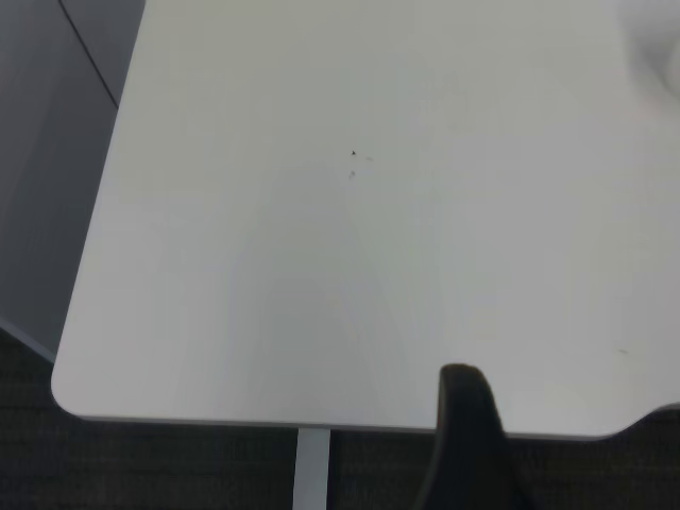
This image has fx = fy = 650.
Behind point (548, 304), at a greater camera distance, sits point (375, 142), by 3 in.
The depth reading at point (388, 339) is 19 in.
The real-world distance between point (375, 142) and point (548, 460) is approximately 35 in.
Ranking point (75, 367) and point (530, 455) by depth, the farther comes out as point (530, 455).
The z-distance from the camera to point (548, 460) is 48 in.
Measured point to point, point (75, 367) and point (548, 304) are 14 in apart.
